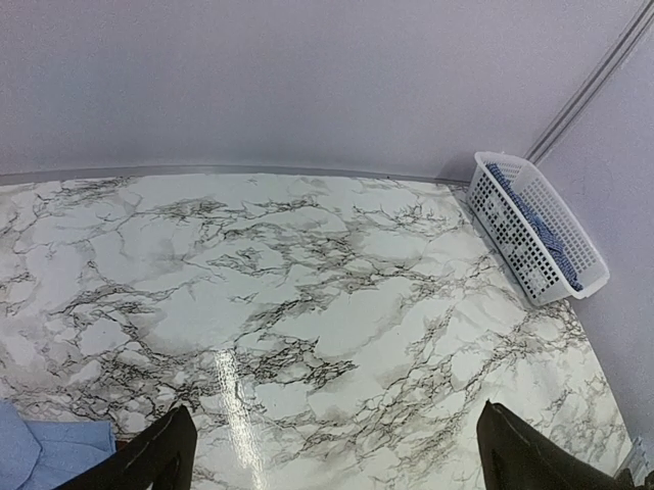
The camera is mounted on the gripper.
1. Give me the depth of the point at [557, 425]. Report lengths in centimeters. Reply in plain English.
From where the picture was taken, the point at [557, 425] is about 43.5 centimeters away.
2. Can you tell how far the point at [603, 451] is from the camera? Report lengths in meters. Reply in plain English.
Measured from the camera, the point at [603, 451] is 0.429 meters away.
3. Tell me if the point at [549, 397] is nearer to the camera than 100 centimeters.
yes
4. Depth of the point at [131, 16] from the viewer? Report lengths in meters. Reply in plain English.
The camera sees the point at [131, 16] at a depth of 0.284 meters.
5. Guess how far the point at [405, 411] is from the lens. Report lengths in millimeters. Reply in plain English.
Along the camera's viewing axis, the point at [405, 411] is 378 millimeters out.
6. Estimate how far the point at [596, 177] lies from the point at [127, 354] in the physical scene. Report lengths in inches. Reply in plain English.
The estimated distance from the point at [596, 177] to the point at [127, 354] is 36.0 inches.
